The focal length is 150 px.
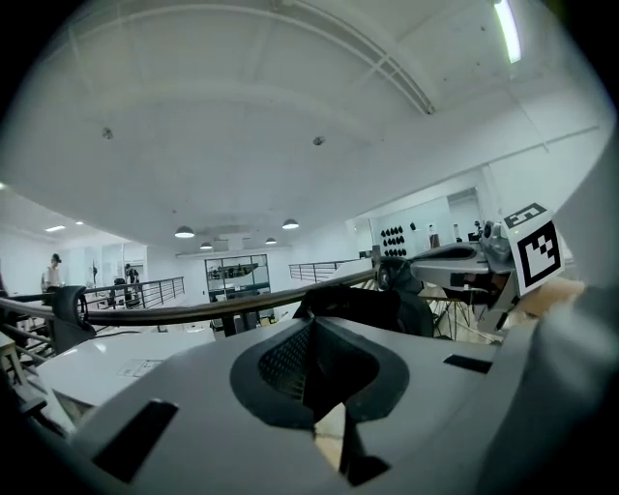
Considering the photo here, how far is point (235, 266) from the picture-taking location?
655.6cm

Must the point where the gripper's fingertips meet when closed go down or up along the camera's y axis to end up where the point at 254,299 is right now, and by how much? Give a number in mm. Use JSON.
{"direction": "down", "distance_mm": 223}

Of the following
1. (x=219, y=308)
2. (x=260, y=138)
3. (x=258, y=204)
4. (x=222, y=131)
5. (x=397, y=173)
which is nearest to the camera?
(x=219, y=308)

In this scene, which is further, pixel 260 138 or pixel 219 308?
pixel 260 138

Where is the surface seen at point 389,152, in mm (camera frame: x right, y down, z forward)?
(1746, -2104, 2710)

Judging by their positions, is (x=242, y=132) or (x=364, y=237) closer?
(x=242, y=132)

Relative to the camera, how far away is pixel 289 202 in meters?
4.87

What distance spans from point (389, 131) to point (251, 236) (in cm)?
629.8

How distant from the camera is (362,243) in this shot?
532.2cm

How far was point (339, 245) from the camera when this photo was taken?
185.33 inches

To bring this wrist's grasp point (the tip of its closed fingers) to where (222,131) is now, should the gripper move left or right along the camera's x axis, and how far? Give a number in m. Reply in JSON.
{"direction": "left", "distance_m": 1.529}

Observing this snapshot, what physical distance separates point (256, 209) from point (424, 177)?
482.1 centimetres

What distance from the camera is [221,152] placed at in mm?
2325

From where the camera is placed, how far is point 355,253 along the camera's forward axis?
4.31 m

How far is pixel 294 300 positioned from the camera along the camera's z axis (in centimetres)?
79.6

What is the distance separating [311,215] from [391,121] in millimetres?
3803

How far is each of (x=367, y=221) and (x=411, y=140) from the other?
315.2 centimetres

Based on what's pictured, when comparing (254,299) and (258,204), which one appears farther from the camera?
(258,204)

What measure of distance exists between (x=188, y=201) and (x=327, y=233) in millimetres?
4548

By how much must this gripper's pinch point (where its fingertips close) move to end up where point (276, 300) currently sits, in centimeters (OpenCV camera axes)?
(-19.5, 23.7, 63.3)

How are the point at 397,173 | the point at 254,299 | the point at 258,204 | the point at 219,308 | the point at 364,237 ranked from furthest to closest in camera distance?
the point at 364,237, the point at 258,204, the point at 397,173, the point at 254,299, the point at 219,308

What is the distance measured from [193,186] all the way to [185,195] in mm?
506

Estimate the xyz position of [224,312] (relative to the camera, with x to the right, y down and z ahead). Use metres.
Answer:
(-0.418, 0.324, 0.613)

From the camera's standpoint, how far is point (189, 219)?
160.85 inches

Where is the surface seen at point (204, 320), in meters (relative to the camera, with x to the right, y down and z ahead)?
(-0.514, 0.360, 0.568)

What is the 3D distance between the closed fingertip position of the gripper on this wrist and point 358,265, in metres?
3.07

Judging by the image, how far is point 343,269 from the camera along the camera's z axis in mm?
2845
